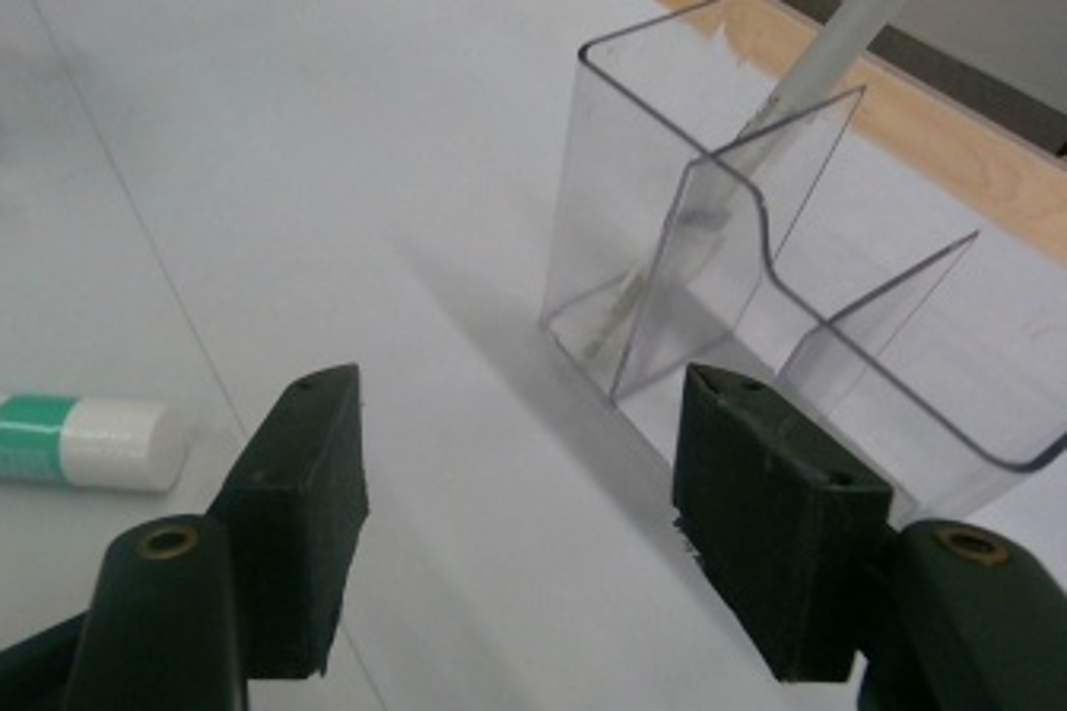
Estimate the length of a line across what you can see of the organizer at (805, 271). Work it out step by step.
Physical size ≈ 12.2 cm
Edges: (571, 117), (1015, 482)
Size in the image = √((1015 - 571)² + (482 - 117)²) = 575 px
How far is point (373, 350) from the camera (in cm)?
23.9
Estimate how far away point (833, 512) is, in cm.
6.9
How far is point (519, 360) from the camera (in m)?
0.237
